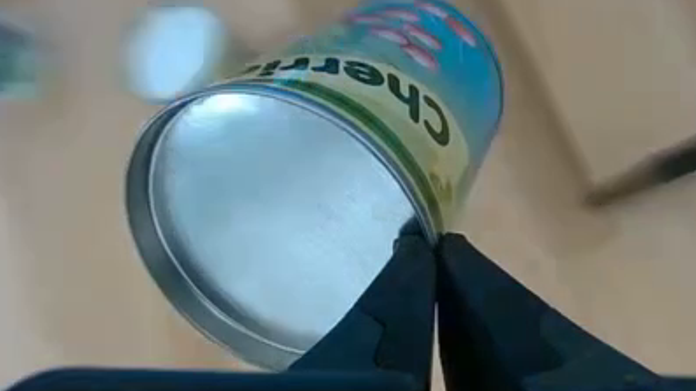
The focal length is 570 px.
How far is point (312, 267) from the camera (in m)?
0.128
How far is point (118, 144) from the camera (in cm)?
47.1
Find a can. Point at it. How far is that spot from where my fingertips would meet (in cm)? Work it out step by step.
Where the fingertips would meet: pixel (428, 258), depth ≈ 11.0 cm
Can: pixel (314, 155), depth ≈ 12.0 cm
Forward = object depth − fingertip depth = 12.0 − 11.0 = 1.0 cm
Right of the fingertips ≈ -2.3 cm
Down from the fingertips ≈ -2.0 cm
Distance = √(forward² + right² + down²) = √(1.0² + (-2.3)² + (-2.0)²) = 3.2 cm
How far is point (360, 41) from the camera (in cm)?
13.9
